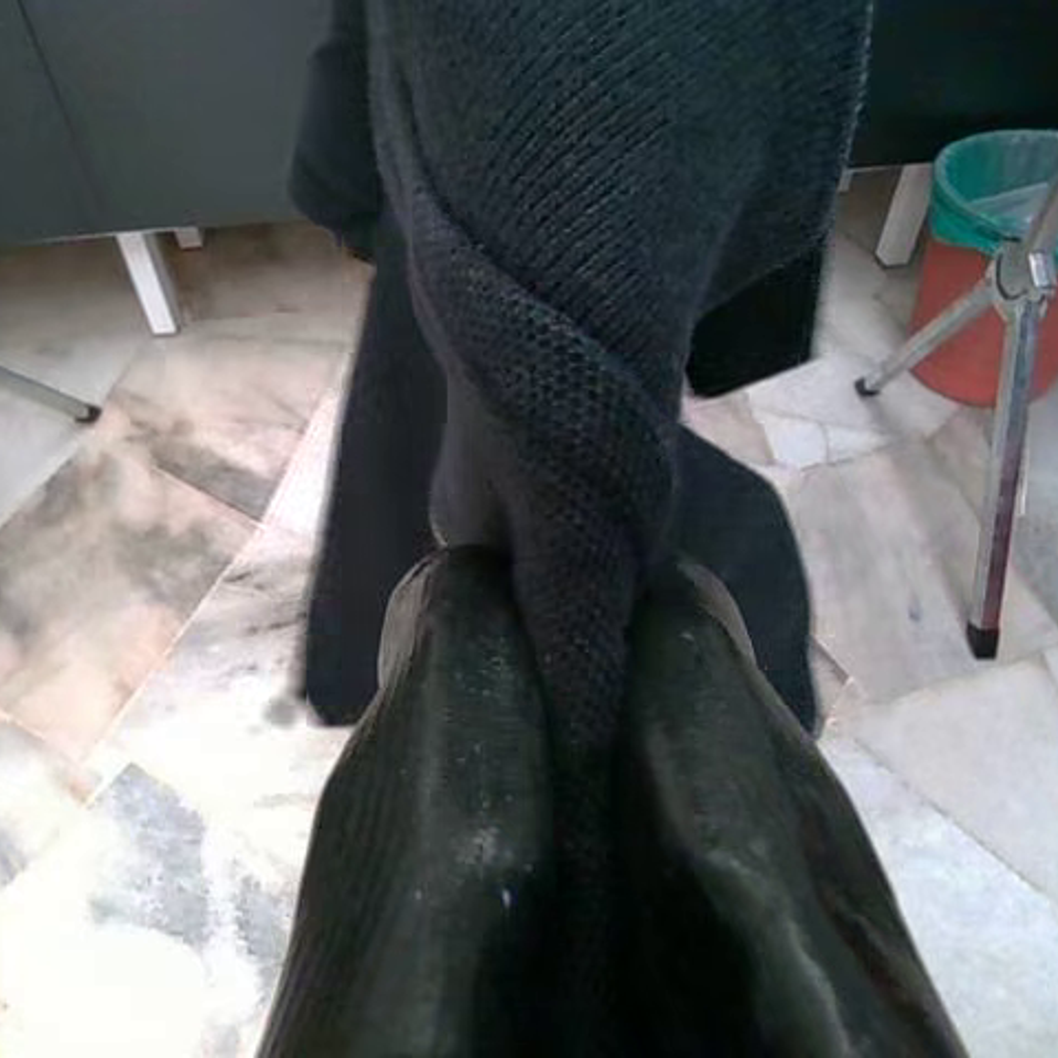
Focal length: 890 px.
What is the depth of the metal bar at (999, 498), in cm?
83.6
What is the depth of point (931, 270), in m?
1.056
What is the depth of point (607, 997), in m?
0.063
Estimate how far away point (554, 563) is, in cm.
6.5
